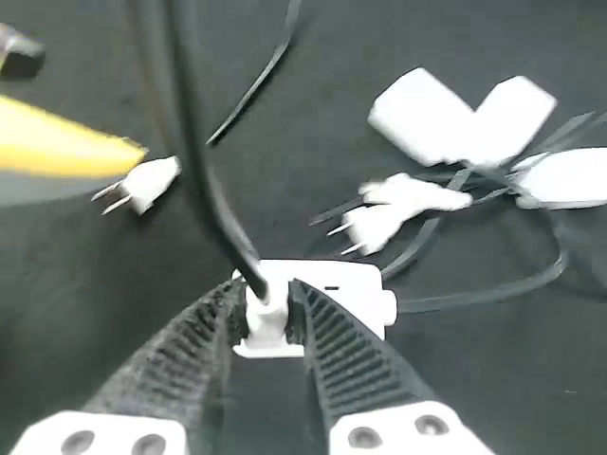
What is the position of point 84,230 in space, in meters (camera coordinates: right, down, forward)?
(-0.105, 0.005, 0.213)

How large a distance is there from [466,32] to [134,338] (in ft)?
0.869

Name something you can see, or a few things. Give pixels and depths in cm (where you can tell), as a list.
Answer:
- white outlet socket (332, 282)
- corded plug (267, 325): 12.3 cm

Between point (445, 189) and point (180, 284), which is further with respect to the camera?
point (445, 189)

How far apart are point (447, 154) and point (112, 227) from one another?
18.0 cm

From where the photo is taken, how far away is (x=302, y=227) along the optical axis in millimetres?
226

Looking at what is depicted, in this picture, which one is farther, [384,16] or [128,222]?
[384,16]

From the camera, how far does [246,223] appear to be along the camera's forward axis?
223 millimetres

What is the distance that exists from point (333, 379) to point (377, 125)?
18.7 centimetres

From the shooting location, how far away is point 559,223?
244 millimetres

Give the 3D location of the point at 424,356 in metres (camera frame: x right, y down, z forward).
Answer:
(0.063, 0.067, 0.214)

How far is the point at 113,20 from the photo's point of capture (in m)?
0.249

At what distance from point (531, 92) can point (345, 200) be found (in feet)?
0.422

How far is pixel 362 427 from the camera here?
0.076 m

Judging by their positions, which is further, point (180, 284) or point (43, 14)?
point (43, 14)

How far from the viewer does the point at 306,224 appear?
8.93 inches

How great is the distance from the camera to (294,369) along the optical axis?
205 millimetres

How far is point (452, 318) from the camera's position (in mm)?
221
